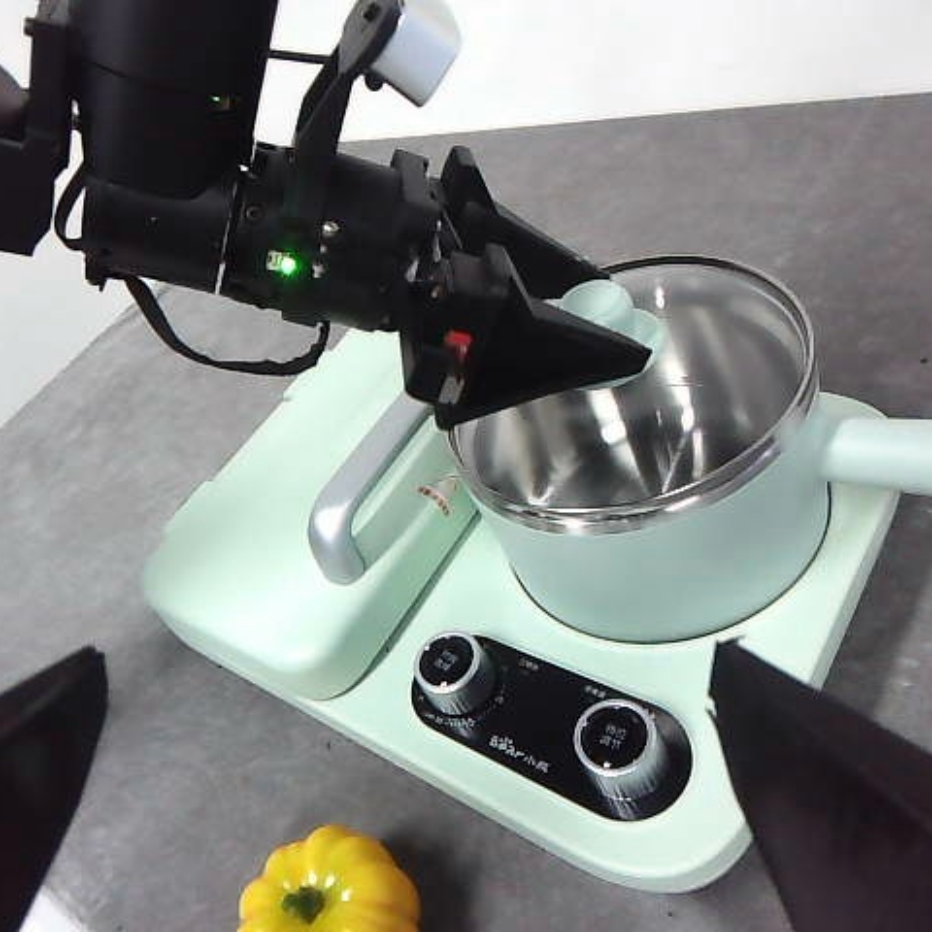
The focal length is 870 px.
* **depth reading for the knob at (455, 674) (mm):** 394
* **TCP approach distance the yellow pumpkin at (334, 882) (mm):** 182
* **planar fingertip move to the yellow pumpkin at (334, 882) (mm; use signs: + is right and up):** [-32, -232]
